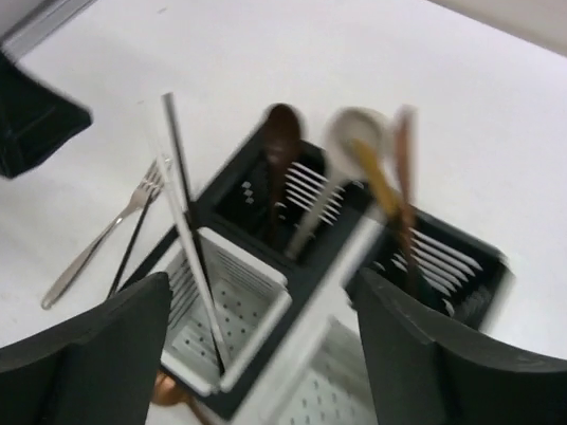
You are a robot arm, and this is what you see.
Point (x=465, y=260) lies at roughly 286 millimetres from the camera.
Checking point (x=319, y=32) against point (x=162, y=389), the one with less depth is point (x=162, y=389).
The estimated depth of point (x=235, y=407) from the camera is 231 millimetres.
